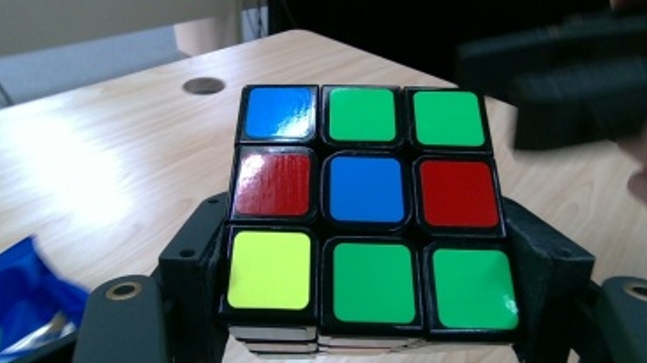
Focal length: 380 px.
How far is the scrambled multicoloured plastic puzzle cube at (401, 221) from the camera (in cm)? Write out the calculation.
Actual size ≈ 5.9 cm
Edges: (226, 221), (503, 221)
Apparent size = 503 - 226 = 277 px
Depth = focal length × actual size / apparent size = 380 × 5.9 / 277 = 8.1 cm
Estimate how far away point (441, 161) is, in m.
0.088
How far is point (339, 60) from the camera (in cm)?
53.6
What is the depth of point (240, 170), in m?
0.087
